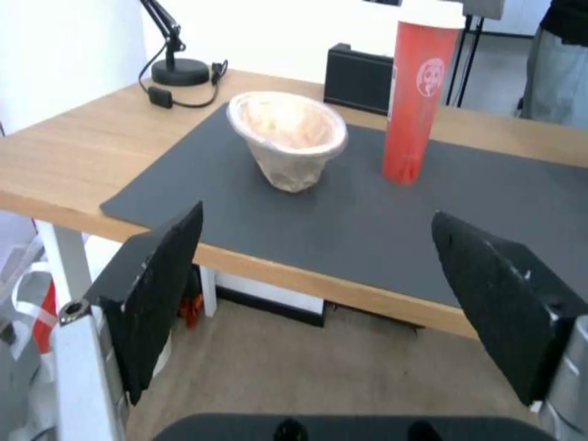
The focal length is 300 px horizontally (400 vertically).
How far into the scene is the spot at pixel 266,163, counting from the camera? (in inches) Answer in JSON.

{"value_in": 14.9}

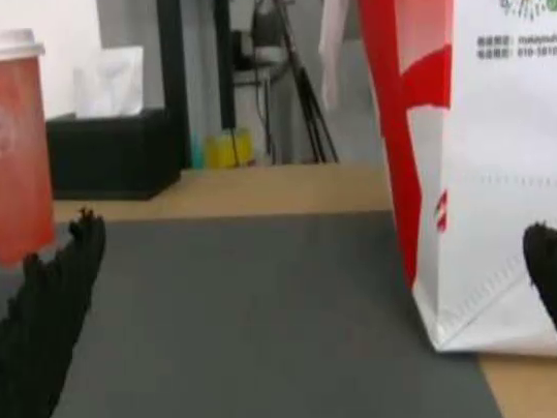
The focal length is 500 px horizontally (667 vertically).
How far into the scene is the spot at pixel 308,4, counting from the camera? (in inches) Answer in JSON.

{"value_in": 121.0}

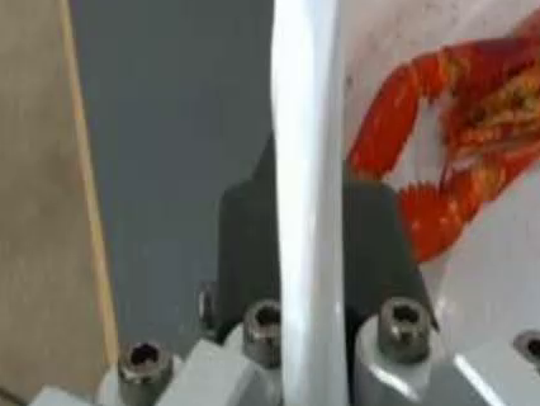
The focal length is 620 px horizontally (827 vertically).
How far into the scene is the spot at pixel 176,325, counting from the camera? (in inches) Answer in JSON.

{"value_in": 11.0}

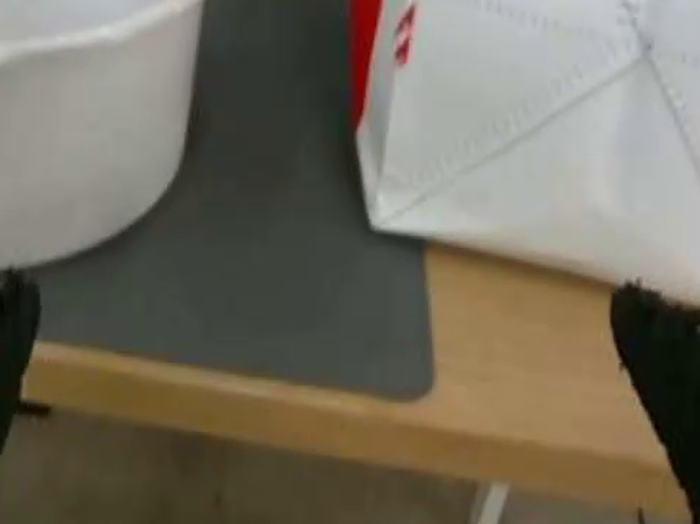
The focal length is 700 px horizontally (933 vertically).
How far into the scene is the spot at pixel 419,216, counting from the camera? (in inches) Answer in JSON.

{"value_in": 14.6}

